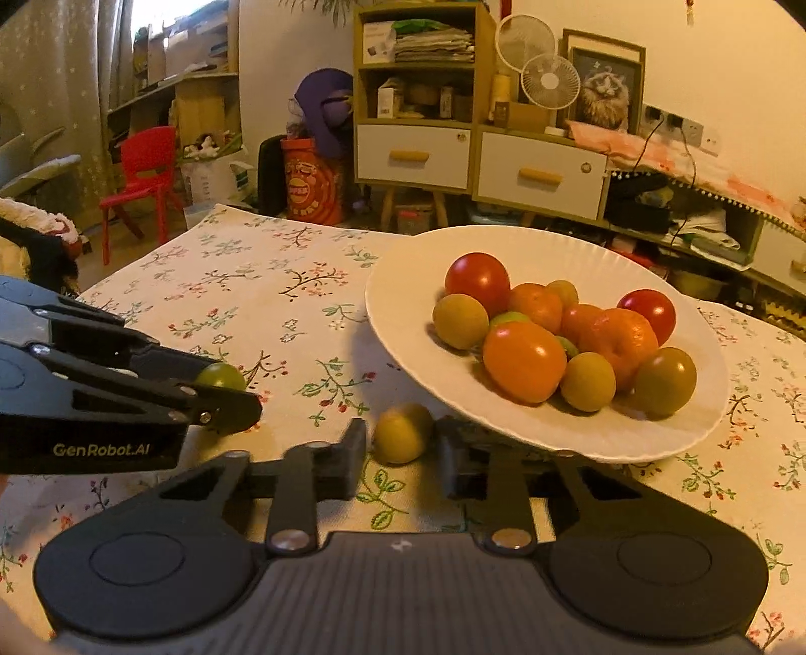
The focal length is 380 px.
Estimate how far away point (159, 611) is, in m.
0.033
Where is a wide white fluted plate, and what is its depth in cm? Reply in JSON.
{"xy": [548, 242], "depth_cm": 25.9}
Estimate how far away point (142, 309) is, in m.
0.250
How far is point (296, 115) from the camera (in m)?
1.147
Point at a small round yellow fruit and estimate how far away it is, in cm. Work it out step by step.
Position in the image: (401, 433)
Edges: (403, 404), (403, 464)
Size in pixels = 464 − 404 = 60 px
Physical size ≈ 2.5 cm
Depth = focal length × physical size / size in pixels = 380 × 2.5 / 60 = 15.8 cm
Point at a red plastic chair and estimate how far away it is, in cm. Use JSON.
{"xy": [143, 174], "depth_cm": 122.1}
